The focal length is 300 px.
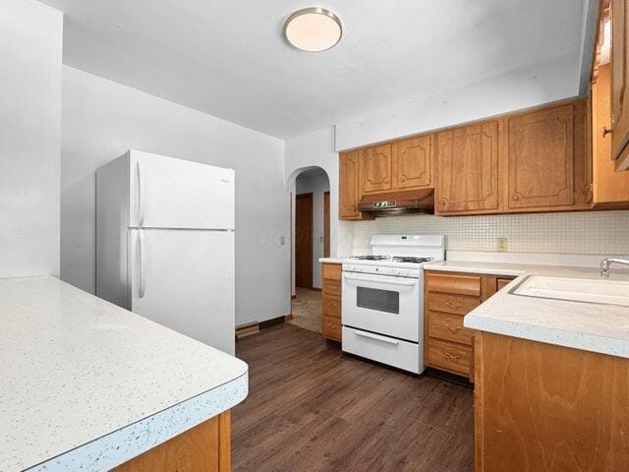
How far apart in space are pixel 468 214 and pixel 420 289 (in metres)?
0.80

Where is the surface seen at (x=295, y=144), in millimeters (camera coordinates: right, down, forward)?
(-238, -1143, 3766)

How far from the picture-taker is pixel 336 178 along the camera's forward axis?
340cm

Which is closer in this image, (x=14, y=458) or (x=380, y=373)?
(x=14, y=458)

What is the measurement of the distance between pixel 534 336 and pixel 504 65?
2199 millimetres

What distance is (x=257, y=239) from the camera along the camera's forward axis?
11.6 feet

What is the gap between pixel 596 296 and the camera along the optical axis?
53.5 inches

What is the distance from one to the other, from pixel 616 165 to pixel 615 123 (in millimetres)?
145

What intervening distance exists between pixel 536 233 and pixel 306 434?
89.1 inches

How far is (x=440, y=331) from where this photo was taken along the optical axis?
2324 mm

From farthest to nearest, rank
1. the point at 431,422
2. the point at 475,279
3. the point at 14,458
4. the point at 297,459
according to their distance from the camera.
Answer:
the point at 475,279 → the point at 431,422 → the point at 297,459 → the point at 14,458

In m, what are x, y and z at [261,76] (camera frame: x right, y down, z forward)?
(-0.40, -1.22, 2.32)

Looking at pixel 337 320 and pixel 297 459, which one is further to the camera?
pixel 337 320

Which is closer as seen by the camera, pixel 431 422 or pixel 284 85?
pixel 431 422

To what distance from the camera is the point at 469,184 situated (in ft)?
8.19

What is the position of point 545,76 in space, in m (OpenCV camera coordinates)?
(1.62, -1.12, 2.12)

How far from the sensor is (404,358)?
94.0 inches

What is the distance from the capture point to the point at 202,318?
2.11 m

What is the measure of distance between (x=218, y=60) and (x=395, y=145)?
67.2 inches

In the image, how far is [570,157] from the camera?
2070mm

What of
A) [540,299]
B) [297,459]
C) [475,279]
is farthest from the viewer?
[475,279]

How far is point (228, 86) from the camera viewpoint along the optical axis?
97.0 inches

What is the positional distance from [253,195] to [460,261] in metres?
2.27
